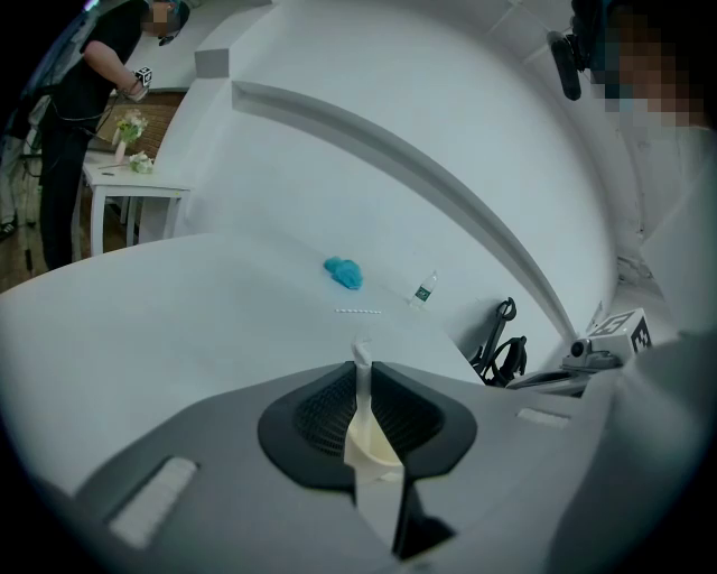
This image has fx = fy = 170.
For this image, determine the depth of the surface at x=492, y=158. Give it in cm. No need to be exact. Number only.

70

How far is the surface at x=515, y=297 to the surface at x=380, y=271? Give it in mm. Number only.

1232

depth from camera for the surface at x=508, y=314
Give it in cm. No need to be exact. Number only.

100

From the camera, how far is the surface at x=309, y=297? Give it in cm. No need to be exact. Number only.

42

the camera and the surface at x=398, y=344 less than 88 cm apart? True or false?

True.

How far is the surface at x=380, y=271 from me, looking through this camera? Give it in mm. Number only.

1061

